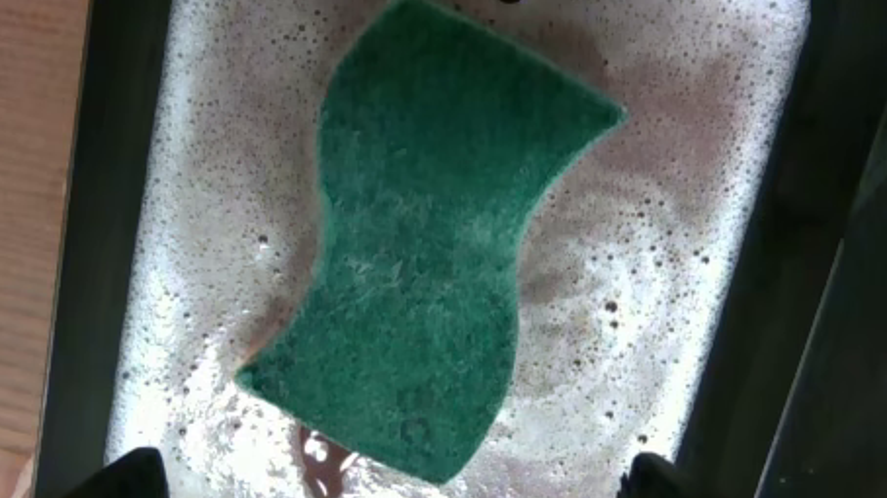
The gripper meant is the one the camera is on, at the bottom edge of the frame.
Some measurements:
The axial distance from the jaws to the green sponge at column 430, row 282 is 3.0 inches.
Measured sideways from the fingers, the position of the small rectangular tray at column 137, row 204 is 2.9 inches to the left.
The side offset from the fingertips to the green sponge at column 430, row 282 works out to 0.4 inches to the right.
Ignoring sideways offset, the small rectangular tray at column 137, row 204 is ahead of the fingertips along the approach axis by 4.0 inches.
